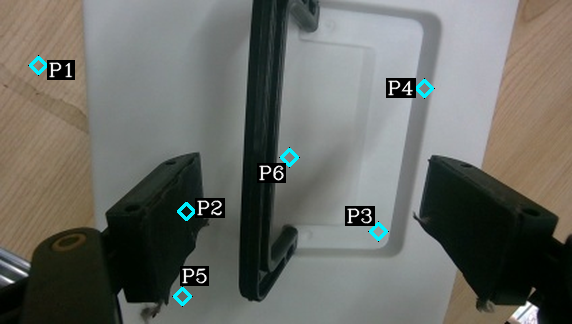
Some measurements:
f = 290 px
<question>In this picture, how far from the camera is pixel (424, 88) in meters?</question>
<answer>Approximately 0.13 metres.</answer>
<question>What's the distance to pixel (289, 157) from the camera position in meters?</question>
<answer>Approximately 0.13 metres.</answer>
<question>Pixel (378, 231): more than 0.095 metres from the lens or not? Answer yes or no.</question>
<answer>Yes.</answer>
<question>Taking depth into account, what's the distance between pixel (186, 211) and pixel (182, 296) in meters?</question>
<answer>Approximately 0.07 metres.</answer>
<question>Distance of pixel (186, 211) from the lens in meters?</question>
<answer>Approximately 0.09 metres.</answer>
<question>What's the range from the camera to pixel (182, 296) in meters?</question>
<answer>Approximately 0.14 metres.</answer>
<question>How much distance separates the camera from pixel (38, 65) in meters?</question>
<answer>Approximately 0.14 metres.</answer>
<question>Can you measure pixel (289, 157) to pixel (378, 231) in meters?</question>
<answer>Approximately 0.06 metres.</answer>
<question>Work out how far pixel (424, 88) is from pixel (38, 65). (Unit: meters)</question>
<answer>Approximately 0.18 metres.</answer>
